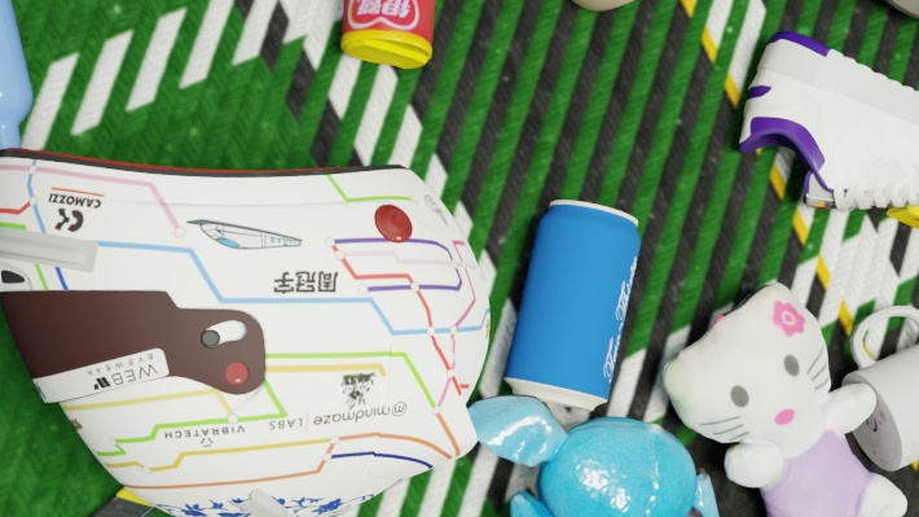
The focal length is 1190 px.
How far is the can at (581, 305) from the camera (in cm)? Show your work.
Endpoints: (596, 204), (552, 405)
Real size ≈ 15.4 cm
Apparent size = √((596 − 552)² + (405 − 204)²) = 206 px
Distance = focal length × real size / apparent size = 1190 × 15.4 / 206 = 89.0 cm
